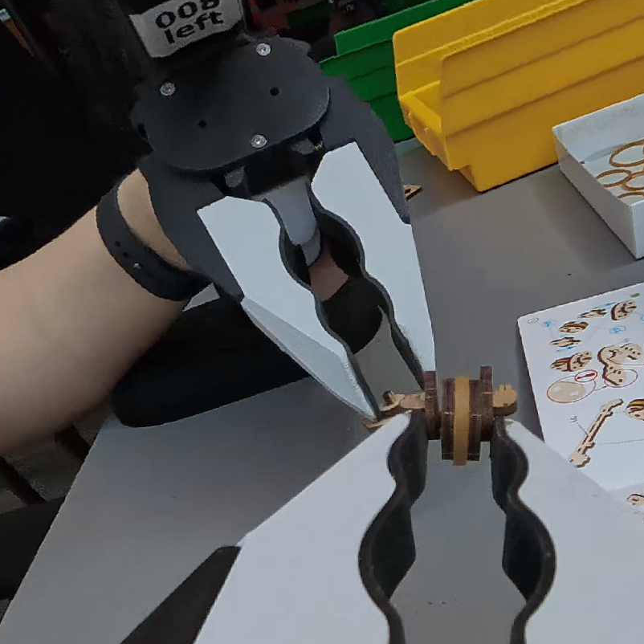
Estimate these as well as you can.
Looking at this photo, what's the depth of the yellow bin at pixel column 599, row 51 in cm?
=> about 51.1 cm
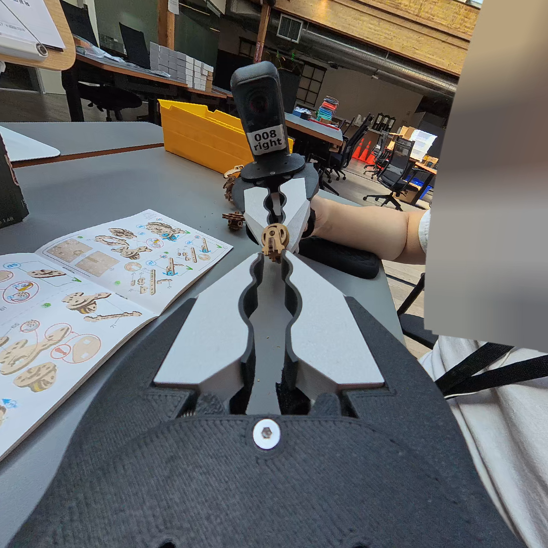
Looking at this photo, what's the depth of the small round wooden wheel assembly at pixel column 274, row 239 in cm?
=> about 16.3 cm
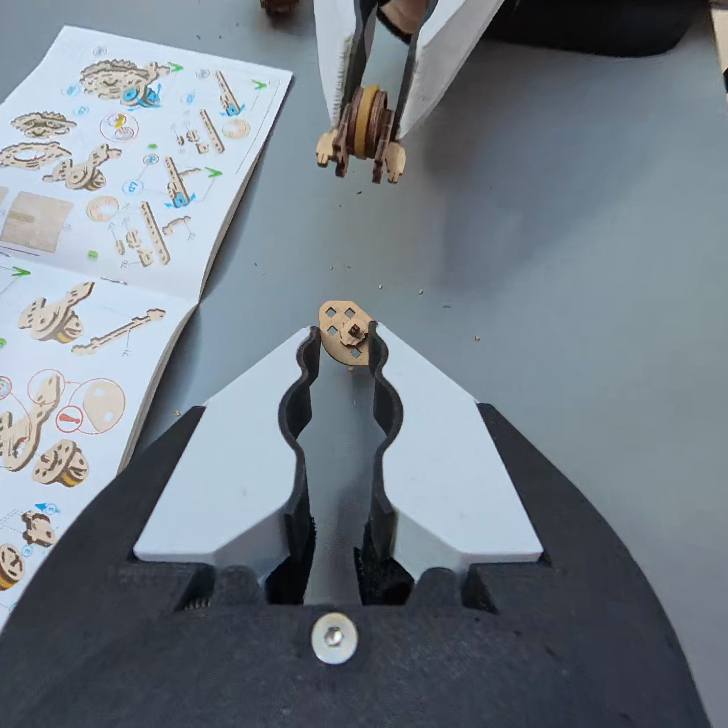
Looking at this photo, what's the depth of the small oval plate at pixel column 344, row 332 in cm?
=> about 15.0 cm
